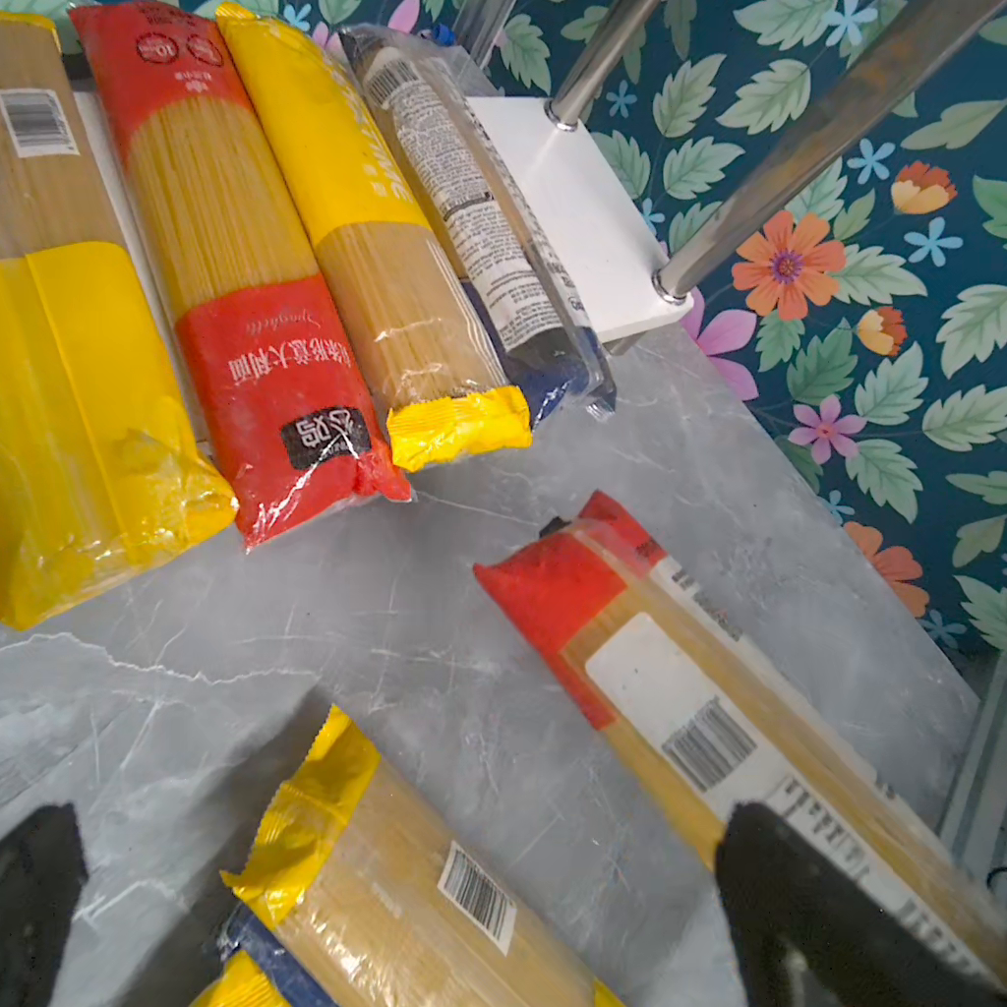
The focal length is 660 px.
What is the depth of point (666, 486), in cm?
50.1
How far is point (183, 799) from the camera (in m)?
0.291
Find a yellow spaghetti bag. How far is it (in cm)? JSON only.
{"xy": [454, 408], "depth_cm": 31.5}
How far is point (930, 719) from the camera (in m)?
0.511
